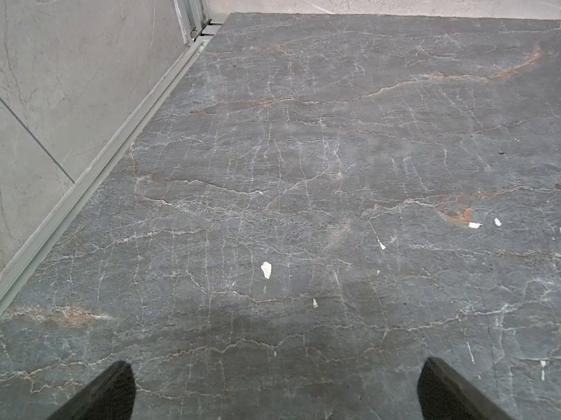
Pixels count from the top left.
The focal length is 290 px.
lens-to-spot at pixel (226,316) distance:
16.1cm
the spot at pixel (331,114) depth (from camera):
25.3cm
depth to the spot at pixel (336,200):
20.0cm
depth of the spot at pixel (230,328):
15.7cm
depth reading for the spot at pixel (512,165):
20.4cm
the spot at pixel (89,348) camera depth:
15.6cm
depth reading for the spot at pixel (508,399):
13.0cm
